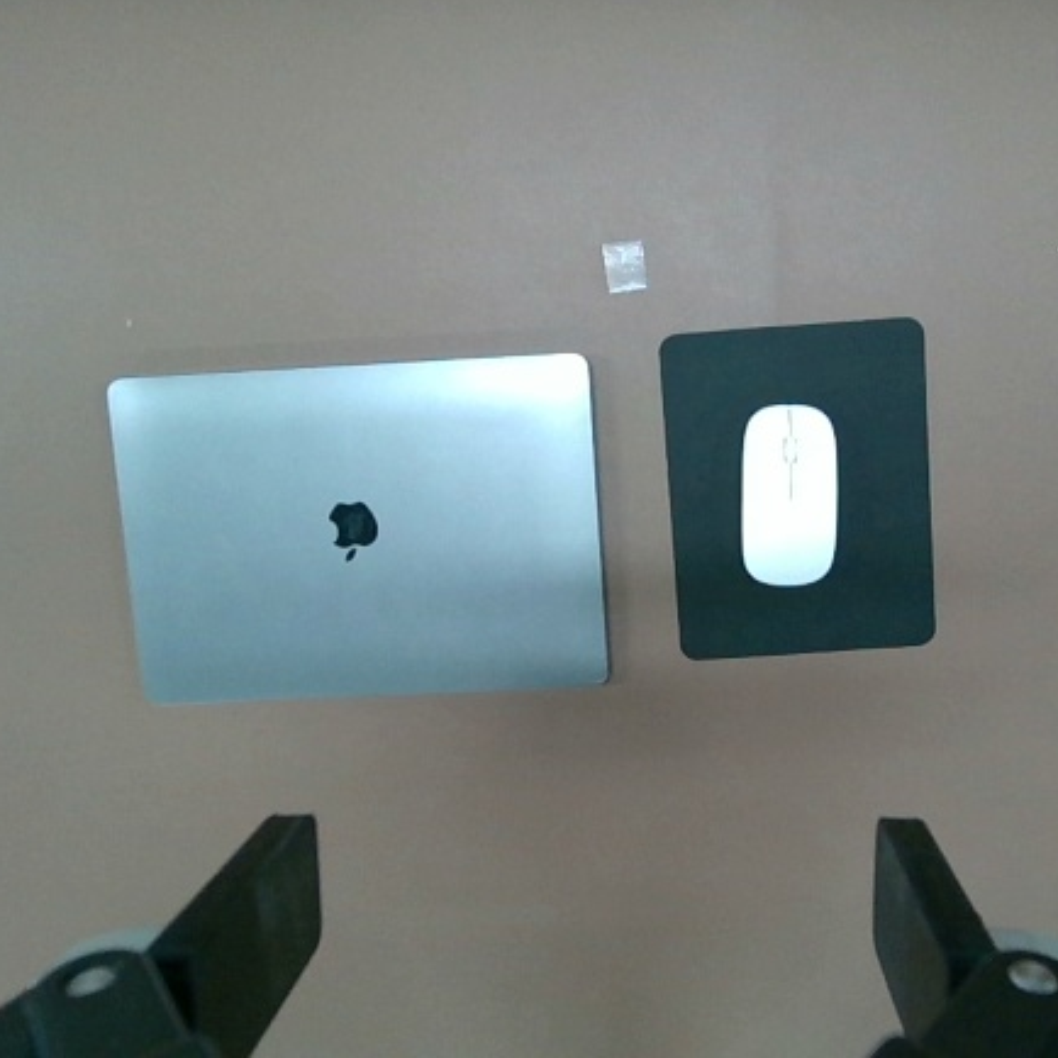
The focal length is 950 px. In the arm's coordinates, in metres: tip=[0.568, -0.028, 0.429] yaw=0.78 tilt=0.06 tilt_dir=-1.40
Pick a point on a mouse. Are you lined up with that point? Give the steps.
Mouse: at (788, 437)
Where the gripper would land: (667, 484)
Error right in the image ≈ 0.076 m
Error up in the image ≈ 0.028 m
Image right, in the arm's axes = (cos(yaw), sin(yaw)) = (cos(0.78), sin(0.78)) = (0.711, 0.703)
Image up, in the arm's axes = (-sin(yaw), cos(yaw)) = (-0.703, 0.711)
Move = error right × image right + error up × image up = 0.076 × (0.711, 0.703) + 0.028 × (-0.703, 0.711) = (0.034, 0.073) m
Goal = tip + move = (0.568, -0.028) + (0.034, 0.073) = (0.602, 0.045) m
Length of the move = √(0.034² + 0.073²) = 0.081 m
Lined up (within 0.02 m)? 0.081 ≥ 0.02, so no
